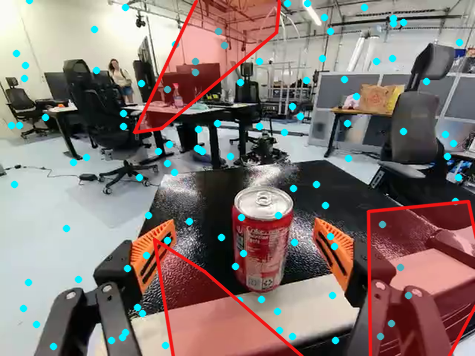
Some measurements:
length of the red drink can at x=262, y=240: 11 cm
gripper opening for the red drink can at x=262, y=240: 5 cm
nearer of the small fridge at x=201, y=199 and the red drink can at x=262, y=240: the red drink can
